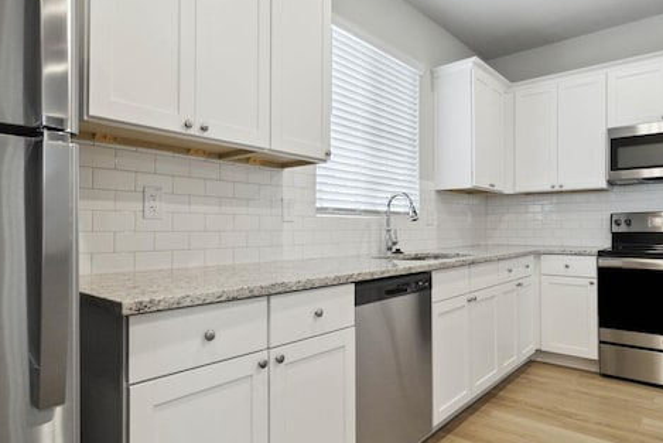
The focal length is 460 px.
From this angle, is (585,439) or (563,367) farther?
(563,367)

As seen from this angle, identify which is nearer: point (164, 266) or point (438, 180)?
point (164, 266)

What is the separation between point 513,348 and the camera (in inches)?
127

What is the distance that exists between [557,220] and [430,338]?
2553mm

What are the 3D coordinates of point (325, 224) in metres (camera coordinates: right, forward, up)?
(-0.03, 2.65, -0.02)

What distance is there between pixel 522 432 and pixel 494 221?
245cm

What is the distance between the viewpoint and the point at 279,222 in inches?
93.2

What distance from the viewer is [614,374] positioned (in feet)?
10.9

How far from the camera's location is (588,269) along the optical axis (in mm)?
3483

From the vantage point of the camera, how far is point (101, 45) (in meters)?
1.39

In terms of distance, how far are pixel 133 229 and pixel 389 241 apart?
169cm

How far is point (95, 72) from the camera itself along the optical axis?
1378mm

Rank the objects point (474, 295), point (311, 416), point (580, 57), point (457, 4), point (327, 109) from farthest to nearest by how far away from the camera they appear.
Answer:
point (580, 57), point (457, 4), point (474, 295), point (327, 109), point (311, 416)

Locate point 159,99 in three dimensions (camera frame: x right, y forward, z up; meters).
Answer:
(-0.57, 1.54, 0.40)

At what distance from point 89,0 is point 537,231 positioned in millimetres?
3966

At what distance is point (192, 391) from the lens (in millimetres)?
1185

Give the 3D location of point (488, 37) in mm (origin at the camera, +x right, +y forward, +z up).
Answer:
(1358, 4147, 1586)

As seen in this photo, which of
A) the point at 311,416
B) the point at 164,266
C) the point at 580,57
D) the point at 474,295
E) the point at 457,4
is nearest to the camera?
the point at 311,416

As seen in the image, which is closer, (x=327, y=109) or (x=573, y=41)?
(x=327, y=109)

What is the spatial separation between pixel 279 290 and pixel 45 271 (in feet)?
2.28

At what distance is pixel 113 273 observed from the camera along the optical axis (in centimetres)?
165

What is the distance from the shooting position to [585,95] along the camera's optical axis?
3.80 m

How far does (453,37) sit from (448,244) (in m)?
1.77
